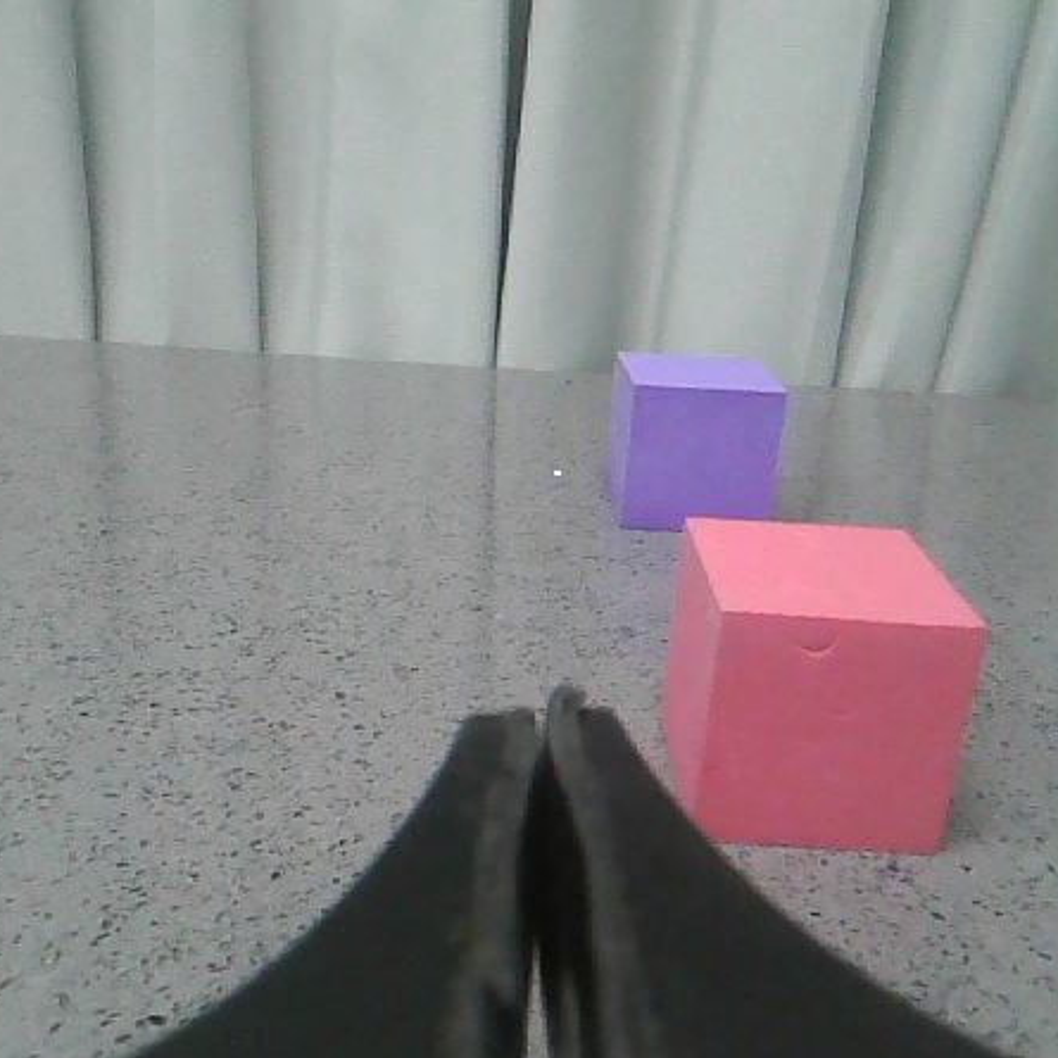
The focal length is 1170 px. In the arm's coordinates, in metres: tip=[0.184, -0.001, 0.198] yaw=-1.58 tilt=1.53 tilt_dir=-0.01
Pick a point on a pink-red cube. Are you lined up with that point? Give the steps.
Pink-red cube: at (828, 647)
Going straight down, the gripper lands: below the image
Gap right in the image ≈ 0.072 m
Gap up in the image ≈ 0.137 m
Image right, in the arm's axes = (cos(yaw), sin(yaw)) = (cos(-1.58), sin(-1.58)) = (-0.009, -1.000)
Image up, in the arm's axes = (-sin(yaw), cos(yaw)) = (1.000, -0.009)
Move = gap right * image right + gap up * image up = 0.072 * (-0.009, -1.000) + 0.137 * (1.000, -0.009) = (0.136, -0.073) m
Goal = tip + move = (0.184, -0.001) + (0.136, -0.073) = (0.320, -0.074) m
Distance to move = sqrt(0.136^2 + (-0.073)^2) = 0.154 m
Lined up (within 0.02 m)? 0.154 >= 0.02, so no
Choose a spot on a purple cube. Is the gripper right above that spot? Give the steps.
Purple cube: at (695, 422)
Going straight down, the gripper lands: below the image
Gap right in the image ≈ 0.073 m
Gap up in the image ≈ 0.344 m
Image right, in the arm's axes = (cos(yaw), sin(yaw)) = (cos(-1.58), sin(-1.58)) = (-0.009, -1.000)
Image up, in the arm's axes = (-sin(yaw), cos(yaw)) = (1.000, -0.009)
Move = gap right * image right + gap up * image up = 0.073 * (-0.009, -1.000) + 0.344 * (1.000, -0.009) = (0.343, -0.076) m
Goal = tip + move = (0.184, -0.001) + (0.343, -0.076) = (0.527, -0.077) m
Distance to move = sqrt(0.343^2 + (-0.076)^2) = 0.351 m
Lined up (within 0.02 m)? 0.351 >= 0.02, so no
